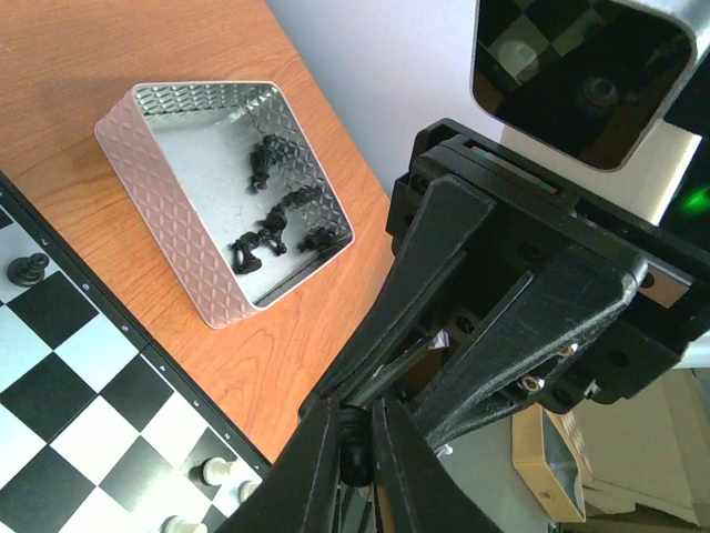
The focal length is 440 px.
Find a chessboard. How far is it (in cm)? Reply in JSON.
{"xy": [109, 432], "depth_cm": 22.9}
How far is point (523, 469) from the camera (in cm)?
70.3
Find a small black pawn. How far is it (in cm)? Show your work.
Location: (26, 271)
Edges: (25, 258), (32, 285)
Size in the image = sqrt((32 - 25)^2 + (285 - 258)^2) = 28 px
Actual size ≈ 1.4 cm
Depth = focal length * actual size / size in the image = 440 * 1.4 / 28 = 22.0 cm
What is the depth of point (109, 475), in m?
0.222
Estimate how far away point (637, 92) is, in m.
0.084
